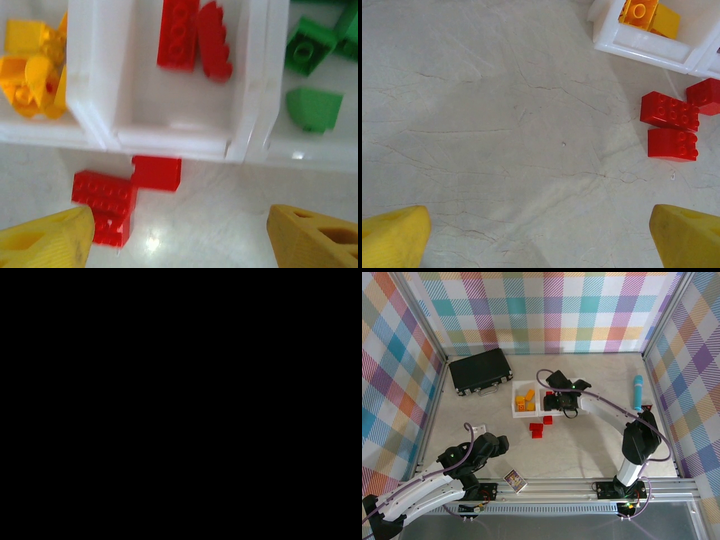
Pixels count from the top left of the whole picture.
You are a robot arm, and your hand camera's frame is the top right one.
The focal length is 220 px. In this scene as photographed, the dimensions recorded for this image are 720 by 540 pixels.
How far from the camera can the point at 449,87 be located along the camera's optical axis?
203 millimetres

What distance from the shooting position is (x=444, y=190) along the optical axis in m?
0.185

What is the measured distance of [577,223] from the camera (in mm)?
210

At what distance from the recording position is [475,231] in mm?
185

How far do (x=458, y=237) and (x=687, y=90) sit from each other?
1.021 feet

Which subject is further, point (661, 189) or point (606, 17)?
point (661, 189)

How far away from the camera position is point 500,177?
0.200 metres

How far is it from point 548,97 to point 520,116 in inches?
1.44

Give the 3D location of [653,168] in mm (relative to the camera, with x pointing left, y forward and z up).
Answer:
(-129, 244, -38)

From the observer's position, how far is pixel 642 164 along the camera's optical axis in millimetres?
242

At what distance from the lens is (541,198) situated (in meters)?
0.205

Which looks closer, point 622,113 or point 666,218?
point 666,218

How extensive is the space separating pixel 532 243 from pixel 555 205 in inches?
1.55

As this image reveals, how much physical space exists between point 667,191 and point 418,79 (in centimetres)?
28.1

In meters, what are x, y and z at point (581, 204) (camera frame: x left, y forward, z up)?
(-0.042, 0.214, -0.068)

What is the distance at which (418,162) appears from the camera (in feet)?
0.603

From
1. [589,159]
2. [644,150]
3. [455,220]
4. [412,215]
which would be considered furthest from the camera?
[644,150]
